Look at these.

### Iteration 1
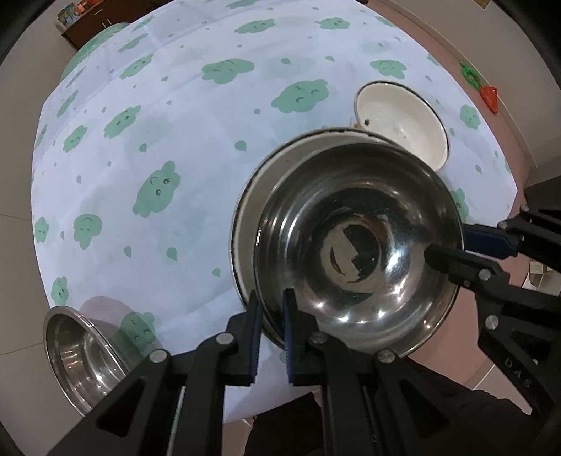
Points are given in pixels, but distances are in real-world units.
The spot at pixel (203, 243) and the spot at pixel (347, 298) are 13.4 cm apart.
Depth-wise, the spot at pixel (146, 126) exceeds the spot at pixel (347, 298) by 6.7 cm.

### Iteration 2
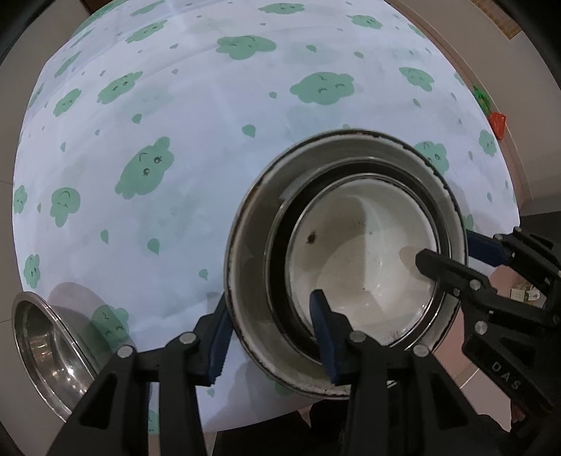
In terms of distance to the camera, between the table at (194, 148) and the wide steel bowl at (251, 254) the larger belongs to the table.
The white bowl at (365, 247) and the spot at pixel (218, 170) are 12.9 cm apart.
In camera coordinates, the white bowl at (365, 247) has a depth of 15.2 cm.
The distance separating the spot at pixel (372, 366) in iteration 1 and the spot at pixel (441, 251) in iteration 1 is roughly 8.3 cm.
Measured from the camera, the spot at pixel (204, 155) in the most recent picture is 16.8 cm away.
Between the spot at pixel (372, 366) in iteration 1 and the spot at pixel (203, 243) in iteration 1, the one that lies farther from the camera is the spot at pixel (203, 243) in iteration 1.
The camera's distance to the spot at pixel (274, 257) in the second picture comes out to 11.0 cm.
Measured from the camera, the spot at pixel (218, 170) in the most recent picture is 16.8 cm away.
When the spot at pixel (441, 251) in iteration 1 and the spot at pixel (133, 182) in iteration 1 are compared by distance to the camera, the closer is the spot at pixel (441, 251) in iteration 1.
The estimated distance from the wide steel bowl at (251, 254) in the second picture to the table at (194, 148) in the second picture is 11.8 cm.
